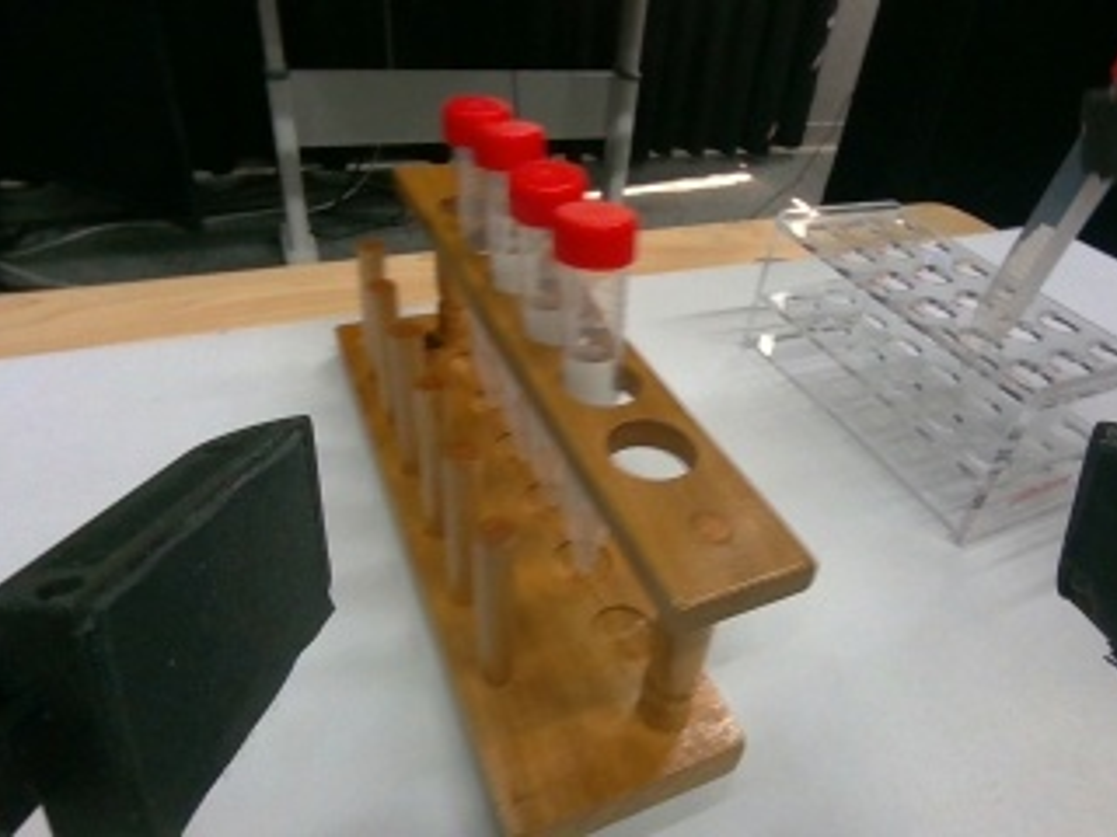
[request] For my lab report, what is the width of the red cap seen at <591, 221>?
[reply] 1.8 centimetres
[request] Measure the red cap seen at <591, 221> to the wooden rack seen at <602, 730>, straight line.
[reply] 13.1 centimetres
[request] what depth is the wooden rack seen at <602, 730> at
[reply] 20.2 centimetres
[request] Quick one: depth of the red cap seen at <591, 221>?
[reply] 17.5 centimetres
